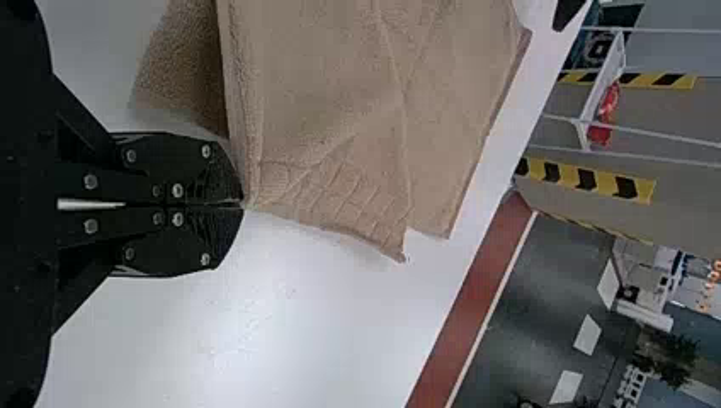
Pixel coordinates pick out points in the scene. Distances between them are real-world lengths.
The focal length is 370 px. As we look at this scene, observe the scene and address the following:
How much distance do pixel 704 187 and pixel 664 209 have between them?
193 millimetres

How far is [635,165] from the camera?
1.886m

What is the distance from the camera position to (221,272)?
31.1 centimetres

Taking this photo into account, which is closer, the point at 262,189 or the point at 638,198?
the point at 262,189

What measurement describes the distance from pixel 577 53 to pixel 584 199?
952mm

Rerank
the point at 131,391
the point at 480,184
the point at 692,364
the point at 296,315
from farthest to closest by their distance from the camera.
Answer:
1. the point at 692,364
2. the point at 480,184
3. the point at 296,315
4. the point at 131,391

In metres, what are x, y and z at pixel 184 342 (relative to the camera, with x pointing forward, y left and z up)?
(0.304, 0.151, -0.116)

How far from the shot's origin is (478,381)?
123.42 inches

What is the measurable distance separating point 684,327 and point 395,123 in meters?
13.832

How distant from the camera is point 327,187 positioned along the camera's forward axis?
36.1 centimetres

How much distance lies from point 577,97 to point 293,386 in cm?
239.8

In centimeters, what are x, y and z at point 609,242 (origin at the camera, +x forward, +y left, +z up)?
(537.8, -357.8, -58.6)

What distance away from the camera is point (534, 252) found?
3.292m

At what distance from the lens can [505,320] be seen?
10.593ft

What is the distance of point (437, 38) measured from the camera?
410 millimetres

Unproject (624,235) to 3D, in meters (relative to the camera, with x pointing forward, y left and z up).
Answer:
(2.436, -1.724, -0.220)

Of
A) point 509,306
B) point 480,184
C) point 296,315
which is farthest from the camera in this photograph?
point 509,306

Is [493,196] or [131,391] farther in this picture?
[493,196]

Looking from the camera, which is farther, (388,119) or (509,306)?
(509,306)

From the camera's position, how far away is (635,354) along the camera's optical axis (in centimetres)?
1100.1

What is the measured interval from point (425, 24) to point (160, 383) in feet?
1.378

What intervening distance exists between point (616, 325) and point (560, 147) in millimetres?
7736

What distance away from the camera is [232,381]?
0.347m
